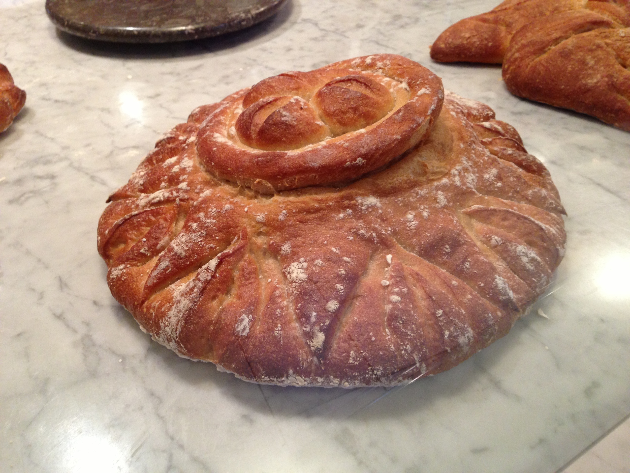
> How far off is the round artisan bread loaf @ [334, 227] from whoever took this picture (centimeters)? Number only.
39.5
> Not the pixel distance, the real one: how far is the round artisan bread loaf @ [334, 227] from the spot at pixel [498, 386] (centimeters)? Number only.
14.3
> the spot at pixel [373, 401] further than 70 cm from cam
no
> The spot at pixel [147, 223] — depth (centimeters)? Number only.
43.9
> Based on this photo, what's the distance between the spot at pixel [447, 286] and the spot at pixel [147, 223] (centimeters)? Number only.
21.2
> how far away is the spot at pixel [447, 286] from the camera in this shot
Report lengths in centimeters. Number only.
38.3
